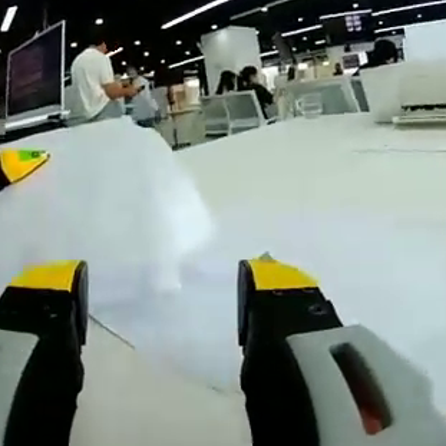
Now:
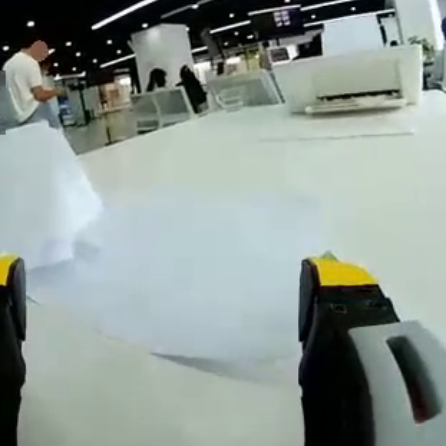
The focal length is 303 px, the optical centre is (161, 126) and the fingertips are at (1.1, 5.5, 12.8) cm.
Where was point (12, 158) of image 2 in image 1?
[92, 154]
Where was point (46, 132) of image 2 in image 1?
[131, 127]
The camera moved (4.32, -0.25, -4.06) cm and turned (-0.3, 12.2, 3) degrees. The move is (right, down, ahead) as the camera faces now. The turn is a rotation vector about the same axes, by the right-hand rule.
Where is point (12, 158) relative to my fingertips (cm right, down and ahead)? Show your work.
Match in image 1: (92, 154)
Lens distortion: too large to triangulate
Depth ≈ 29.5 cm
Right of the camera ≈ -15.9 cm
Down from the camera ≈ 3.4 cm
Offset = (right, down, depth) − fingertips = (-15.9, 3.4, 29.5) − (1.1, 5.5, 12.8) = (-17.0, -2.1, 16.7) cm
Between the fingers? no
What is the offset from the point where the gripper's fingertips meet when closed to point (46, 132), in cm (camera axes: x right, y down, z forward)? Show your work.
Match in image 1: (131, 127)
Lens distortion: too large to triangulate
Depth ≈ 34.3 cm
Right of the camera ≈ -13.7 cm
Down from the camera ≈ 0.7 cm
Offset = (right, down, depth) − fingertips = (-13.7, 0.7, 34.3) − (1.1, 5.5, 12.8) = (-14.8, -4.8, 21.5) cm
Between the fingers? no
